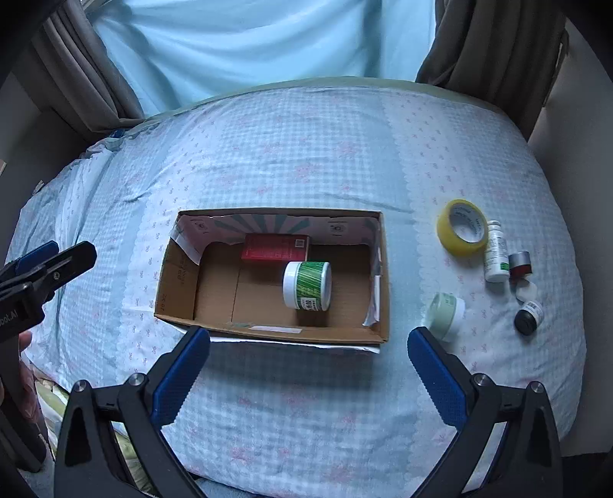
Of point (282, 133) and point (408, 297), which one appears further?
point (282, 133)

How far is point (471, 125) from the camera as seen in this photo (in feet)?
1.408

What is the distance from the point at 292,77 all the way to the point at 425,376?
1.017m

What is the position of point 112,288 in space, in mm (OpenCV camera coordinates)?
(-461, 61, 414)

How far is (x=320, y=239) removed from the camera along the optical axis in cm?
35.7

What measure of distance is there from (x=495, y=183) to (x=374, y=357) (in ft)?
1.480

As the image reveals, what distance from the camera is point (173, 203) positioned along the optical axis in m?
0.459

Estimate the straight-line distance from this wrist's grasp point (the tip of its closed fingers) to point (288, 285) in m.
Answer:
0.175

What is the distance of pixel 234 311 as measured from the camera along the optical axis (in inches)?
14.29

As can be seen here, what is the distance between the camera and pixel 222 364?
0.334 metres

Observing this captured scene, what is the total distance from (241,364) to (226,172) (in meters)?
0.384

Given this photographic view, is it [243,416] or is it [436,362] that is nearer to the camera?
[436,362]

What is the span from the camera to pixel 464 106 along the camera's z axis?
0.445m

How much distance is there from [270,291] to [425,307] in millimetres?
245

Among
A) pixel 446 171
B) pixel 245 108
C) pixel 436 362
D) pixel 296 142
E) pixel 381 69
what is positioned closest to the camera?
pixel 436 362

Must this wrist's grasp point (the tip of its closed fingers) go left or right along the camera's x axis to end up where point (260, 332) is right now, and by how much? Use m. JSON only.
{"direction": "left", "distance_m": 0.055}

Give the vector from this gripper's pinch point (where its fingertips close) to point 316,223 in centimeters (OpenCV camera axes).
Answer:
(1.1, -8.9, 19.1)

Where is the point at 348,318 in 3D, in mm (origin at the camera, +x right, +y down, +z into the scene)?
(60, 83, 336)

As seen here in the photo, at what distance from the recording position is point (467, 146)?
1.347 feet

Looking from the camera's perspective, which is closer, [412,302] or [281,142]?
[412,302]

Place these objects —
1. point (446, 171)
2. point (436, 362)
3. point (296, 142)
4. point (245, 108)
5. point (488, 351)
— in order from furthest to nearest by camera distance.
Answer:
1. point (245, 108)
2. point (296, 142)
3. point (446, 171)
4. point (488, 351)
5. point (436, 362)

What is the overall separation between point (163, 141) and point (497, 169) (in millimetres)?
918

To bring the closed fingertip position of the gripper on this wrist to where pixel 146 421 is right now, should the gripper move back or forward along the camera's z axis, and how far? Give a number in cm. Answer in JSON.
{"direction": "back", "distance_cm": 8.2}

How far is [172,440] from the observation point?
28.4 centimetres

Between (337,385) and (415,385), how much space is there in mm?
119

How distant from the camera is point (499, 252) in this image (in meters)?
0.295

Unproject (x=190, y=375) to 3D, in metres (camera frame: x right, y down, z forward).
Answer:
(-0.051, 0.049, 0.085)
